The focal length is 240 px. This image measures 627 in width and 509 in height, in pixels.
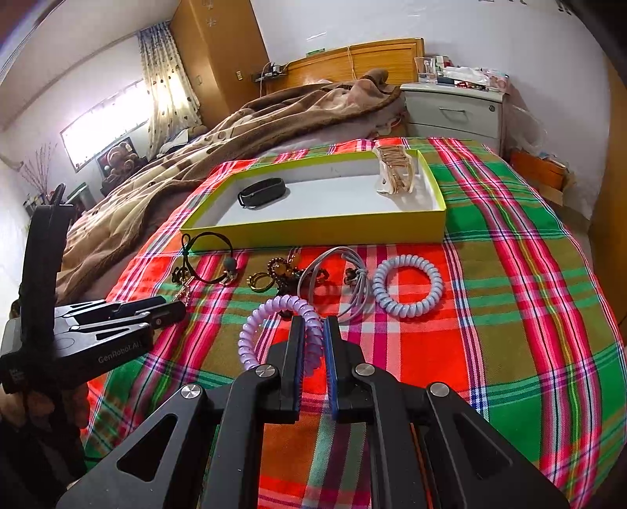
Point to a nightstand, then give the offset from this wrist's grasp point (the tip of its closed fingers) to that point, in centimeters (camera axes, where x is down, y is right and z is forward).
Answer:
(455, 112), offset (-57.2, 50.7, 48.9)

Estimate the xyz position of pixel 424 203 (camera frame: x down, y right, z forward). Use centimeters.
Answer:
(-6.3, 11.9, 23.0)

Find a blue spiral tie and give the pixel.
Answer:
(408, 284)

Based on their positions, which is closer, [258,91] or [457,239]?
[457,239]

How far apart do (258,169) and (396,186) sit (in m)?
0.213

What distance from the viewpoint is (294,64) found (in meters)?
1.377

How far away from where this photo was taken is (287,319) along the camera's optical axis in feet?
0.555

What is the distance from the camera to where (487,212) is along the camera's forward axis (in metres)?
0.195

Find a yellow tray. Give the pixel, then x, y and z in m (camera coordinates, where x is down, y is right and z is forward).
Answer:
[314,231], at (-0.027, 0.002, 0.207)

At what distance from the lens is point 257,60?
1.542 metres

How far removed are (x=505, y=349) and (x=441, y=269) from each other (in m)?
0.080

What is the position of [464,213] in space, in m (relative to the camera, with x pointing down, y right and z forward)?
(-0.050, 0.154, 0.205)

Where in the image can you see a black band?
(263, 193)

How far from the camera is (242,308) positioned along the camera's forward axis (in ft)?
0.615

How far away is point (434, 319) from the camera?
5.59 inches

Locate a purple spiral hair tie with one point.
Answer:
[274, 325]

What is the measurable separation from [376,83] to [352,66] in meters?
0.569

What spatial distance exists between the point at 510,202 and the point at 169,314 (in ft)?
1.192

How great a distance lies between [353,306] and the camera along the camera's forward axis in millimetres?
166

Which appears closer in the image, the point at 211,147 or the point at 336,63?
the point at 211,147

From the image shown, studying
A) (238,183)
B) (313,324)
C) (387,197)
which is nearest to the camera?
(313,324)

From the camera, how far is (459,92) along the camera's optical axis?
0.553 meters
